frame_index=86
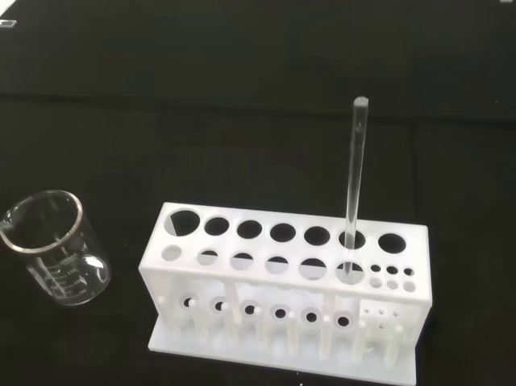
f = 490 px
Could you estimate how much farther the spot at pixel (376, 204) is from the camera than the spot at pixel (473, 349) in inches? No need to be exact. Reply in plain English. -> 4 inches behind.
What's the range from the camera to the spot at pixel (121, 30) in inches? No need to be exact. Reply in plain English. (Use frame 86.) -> 32 inches or so.
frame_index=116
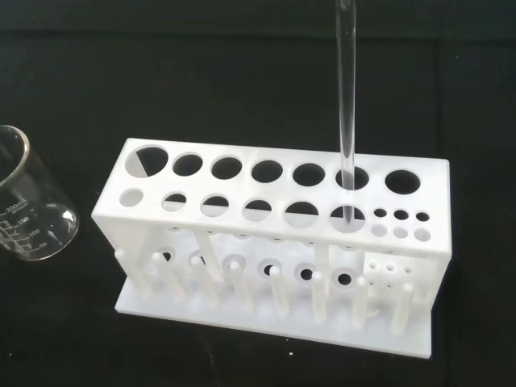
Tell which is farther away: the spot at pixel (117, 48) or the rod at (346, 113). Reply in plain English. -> the spot at pixel (117, 48)
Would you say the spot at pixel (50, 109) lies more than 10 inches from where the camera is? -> Yes.
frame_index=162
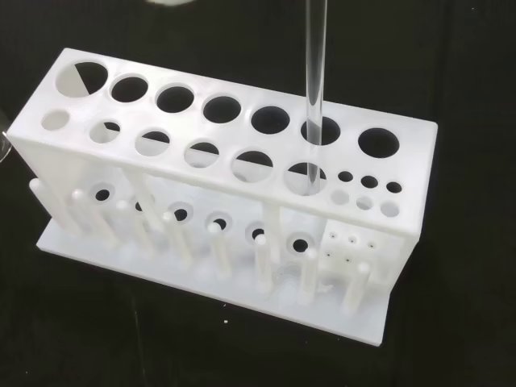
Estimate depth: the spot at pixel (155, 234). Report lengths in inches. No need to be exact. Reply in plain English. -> I'd say 13 inches.
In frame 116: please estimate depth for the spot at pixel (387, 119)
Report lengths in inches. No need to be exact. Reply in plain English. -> Maybe 19 inches.
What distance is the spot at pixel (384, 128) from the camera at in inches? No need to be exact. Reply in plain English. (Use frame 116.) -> Maybe 18 inches.
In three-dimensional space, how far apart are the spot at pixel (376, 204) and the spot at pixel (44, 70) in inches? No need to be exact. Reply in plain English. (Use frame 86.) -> roughly 21 inches
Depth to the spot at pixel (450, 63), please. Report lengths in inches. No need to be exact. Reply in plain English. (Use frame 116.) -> 20 inches.
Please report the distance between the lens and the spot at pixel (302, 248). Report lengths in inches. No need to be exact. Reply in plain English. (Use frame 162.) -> It's about 13 inches away.
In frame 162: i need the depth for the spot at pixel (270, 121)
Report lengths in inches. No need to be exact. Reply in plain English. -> It's roughly 15 inches from the lens.
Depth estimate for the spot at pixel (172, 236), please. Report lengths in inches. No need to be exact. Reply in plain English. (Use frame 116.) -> About 16 inches from the camera.
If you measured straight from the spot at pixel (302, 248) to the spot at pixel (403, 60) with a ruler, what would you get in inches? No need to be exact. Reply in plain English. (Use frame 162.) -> Around 8 inches.
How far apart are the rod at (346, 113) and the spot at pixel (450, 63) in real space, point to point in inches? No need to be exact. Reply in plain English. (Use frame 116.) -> That's roughly 12 inches.
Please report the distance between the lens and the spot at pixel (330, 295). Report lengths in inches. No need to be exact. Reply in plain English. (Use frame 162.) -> 12 inches from the camera.
